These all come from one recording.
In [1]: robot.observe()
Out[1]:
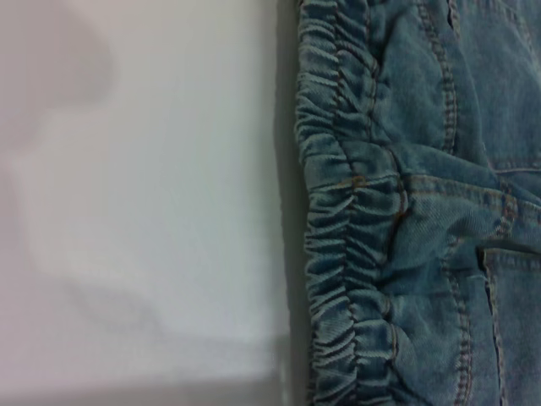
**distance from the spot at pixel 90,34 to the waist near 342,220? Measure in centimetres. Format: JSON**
{"answer_cm": 12.8}

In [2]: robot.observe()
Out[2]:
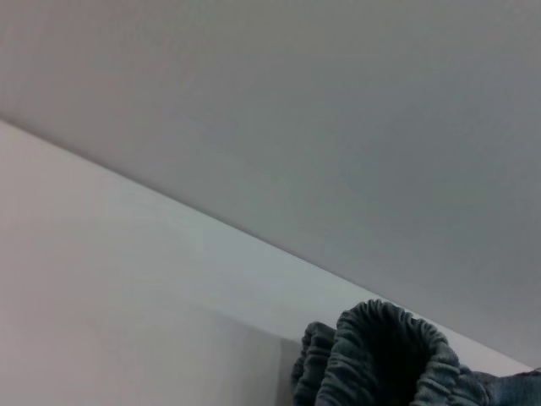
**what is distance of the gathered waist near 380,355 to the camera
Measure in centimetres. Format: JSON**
{"answer_cm": 23.3}

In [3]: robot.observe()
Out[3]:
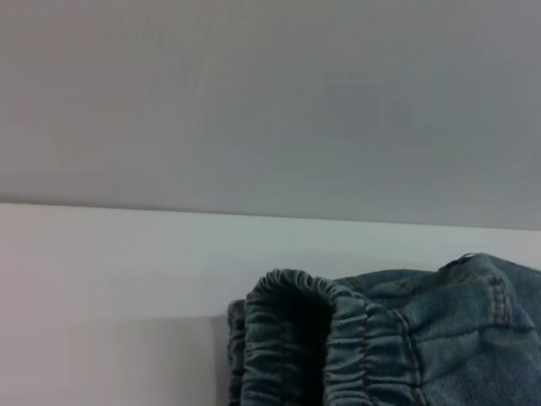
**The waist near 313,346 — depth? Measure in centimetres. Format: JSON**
{"answer_cm": 22.6}

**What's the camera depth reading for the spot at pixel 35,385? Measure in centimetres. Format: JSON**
{"answer_cm": 22.7}

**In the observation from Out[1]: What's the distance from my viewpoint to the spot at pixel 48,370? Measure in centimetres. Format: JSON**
{"answer_cm": 16.9}

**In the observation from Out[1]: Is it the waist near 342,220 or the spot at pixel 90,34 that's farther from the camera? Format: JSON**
{"answer": "waist near 342,220"}

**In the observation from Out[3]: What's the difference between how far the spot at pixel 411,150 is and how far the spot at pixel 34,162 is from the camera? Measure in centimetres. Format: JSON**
{"answer_cm": 5.9}

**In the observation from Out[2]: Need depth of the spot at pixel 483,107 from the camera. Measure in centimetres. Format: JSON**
{"answer_cm": 30.6}

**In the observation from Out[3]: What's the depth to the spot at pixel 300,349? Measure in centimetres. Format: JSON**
{"answer_cm": 22.3}

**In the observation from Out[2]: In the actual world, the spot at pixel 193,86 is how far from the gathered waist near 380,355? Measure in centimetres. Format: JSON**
{"answer_cm": 18.1}

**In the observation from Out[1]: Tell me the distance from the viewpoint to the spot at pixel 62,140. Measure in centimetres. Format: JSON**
{"answer_cm": 18.1}

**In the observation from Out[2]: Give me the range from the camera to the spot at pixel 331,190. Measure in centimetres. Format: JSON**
{"answer_cm": 33.8}

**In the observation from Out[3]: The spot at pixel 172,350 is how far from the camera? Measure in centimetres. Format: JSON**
{"answer_cm": 26.1}

